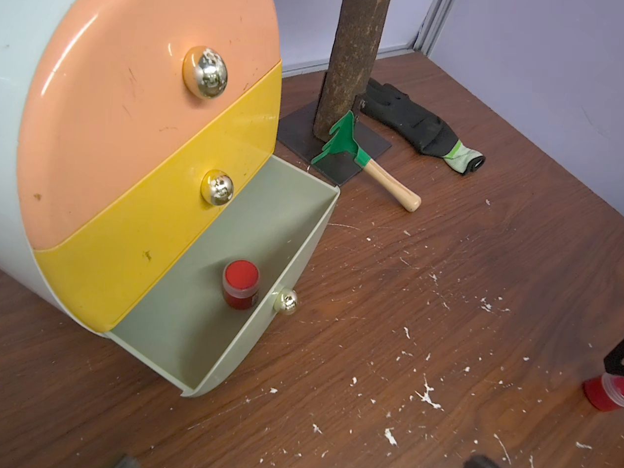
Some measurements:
### Say the depth of the point at 472,79. [cm] Return JSON.
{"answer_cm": 77.6}

### Check which of the grey bottom drawer near 271,223 and the point at 532,109 is farther from the camera. Return JSON.
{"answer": "point at 532,109"}

### Say whether the point at 262,413 sits closer to the lens than the point at 487,34 does. Return JSON.
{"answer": true}

### Let me check the distance from the point at 487,34 to the grey bottom drawer near 271,223. [cm] Return JSON.
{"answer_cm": 66.6}

### Along the viewing direction, how far away is the point at 124,207? [cm] Return JSON.
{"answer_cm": 16.7}

### The point at 7,415 is how far from the camera? [cm] Return JSON.
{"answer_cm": 23.6}

### Estimate the distance between the camera and the point at 464,252. [cm] Return JSON.
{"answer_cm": 46.0}

